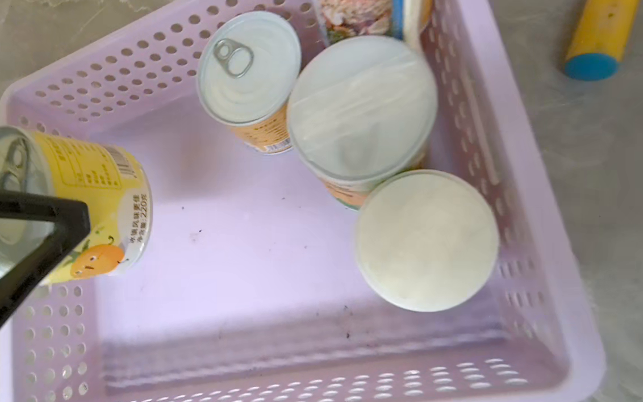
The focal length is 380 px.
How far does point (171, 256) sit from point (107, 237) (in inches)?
4.93

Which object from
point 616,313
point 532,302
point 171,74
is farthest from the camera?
point 171,74

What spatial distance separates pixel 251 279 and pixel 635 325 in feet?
0.754

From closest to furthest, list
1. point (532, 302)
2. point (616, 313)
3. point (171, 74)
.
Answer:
1. point (532, 302)
2. point (616, 313)
3. point (171, 74)

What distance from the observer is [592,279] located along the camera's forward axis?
0.854 ft

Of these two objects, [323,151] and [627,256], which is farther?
[627,256]

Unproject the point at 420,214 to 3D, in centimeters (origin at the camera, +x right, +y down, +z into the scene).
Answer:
(4.7, 0.7, 20.8)

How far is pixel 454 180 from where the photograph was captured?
20.8 cm

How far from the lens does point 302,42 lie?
30.4 centimetres

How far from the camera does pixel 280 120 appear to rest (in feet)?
0.866

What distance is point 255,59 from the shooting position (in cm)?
25.9

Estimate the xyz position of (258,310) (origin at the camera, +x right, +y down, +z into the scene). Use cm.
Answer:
(-4.9, 7.8, 28.5)

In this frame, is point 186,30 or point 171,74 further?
point 171,74

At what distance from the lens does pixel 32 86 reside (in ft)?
0.887

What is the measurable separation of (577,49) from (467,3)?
0.094 metres

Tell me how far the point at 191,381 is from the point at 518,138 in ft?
0.853

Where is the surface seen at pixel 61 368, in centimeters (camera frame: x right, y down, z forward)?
(-20.0, 12.1, 25.7)

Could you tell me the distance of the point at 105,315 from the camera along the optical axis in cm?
30.6

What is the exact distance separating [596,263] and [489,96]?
0.125 m

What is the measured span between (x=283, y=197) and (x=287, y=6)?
0.126m

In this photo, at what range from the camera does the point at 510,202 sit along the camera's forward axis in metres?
0.211

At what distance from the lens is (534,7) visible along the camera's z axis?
30.0 cm

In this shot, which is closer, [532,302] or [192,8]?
[532,302]
